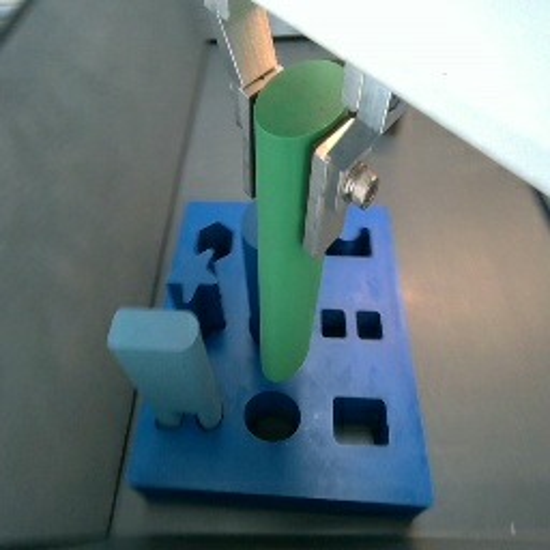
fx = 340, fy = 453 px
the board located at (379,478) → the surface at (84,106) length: 422 millimeters.
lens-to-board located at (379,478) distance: 249 millimeters.
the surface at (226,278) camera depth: 338 millimeters.
